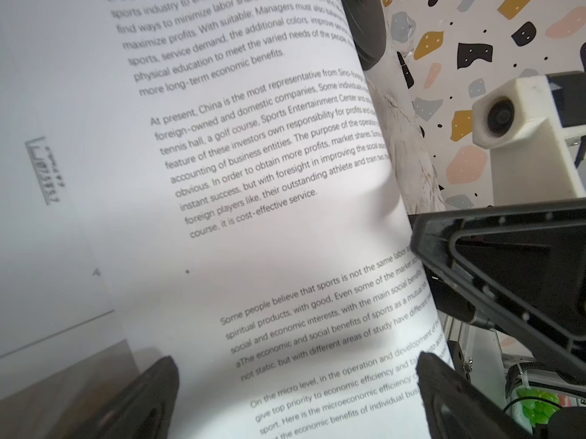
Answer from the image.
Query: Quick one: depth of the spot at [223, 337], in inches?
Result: Maybe 3.9 in.
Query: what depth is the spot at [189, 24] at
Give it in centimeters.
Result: About 11.1 cm.
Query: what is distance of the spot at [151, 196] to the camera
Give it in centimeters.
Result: Around 9.6 cm.
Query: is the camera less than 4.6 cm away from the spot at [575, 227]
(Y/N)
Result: N.
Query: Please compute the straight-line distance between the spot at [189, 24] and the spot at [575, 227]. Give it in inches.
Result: Roughly 7.0 in in a straight line.
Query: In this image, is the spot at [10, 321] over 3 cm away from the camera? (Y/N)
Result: Y.
